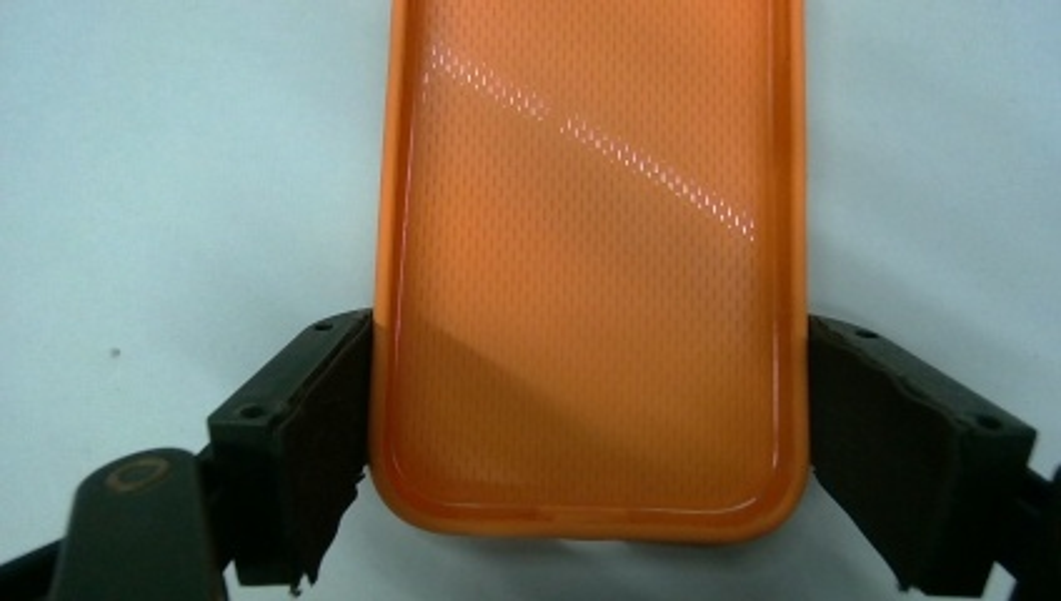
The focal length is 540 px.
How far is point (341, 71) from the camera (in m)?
0.11
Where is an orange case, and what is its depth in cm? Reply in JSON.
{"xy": [591, 369], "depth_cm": 8.6}
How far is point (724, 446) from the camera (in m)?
0.08
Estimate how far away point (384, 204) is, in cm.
8.7
